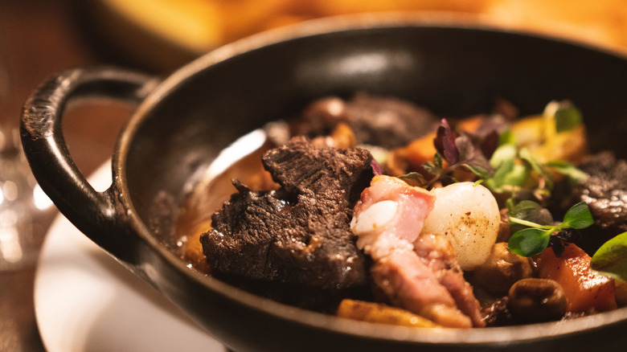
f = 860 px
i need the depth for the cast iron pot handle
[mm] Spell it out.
Two hundred eighty-one millimetres
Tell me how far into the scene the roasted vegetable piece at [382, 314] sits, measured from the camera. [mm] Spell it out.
Two hundred sixty-four millimetres
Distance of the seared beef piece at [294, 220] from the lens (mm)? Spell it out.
Two hundred eighty-nine millimetres
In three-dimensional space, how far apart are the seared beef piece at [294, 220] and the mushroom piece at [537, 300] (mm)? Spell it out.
Eighty-three millimetres
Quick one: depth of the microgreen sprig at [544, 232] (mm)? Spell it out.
Two hundred ninety-five millimetres
